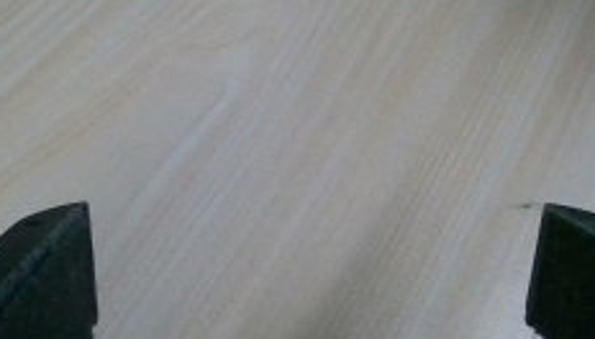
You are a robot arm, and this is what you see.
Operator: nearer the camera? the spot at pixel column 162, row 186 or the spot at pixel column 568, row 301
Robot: The spot at pixel column 568, row 301.
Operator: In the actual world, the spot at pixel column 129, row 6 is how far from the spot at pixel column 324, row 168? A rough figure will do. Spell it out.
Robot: Ten centimetres.
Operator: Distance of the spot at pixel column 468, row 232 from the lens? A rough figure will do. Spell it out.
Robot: Seventeen centimetres.
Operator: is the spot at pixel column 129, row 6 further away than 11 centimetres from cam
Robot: Yes.
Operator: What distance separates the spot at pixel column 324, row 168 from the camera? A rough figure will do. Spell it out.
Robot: Eighteen centimetres.
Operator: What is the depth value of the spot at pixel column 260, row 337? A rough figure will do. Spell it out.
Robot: Fifteen centimetres.
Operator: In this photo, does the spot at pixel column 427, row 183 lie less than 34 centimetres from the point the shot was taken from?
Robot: Yes.
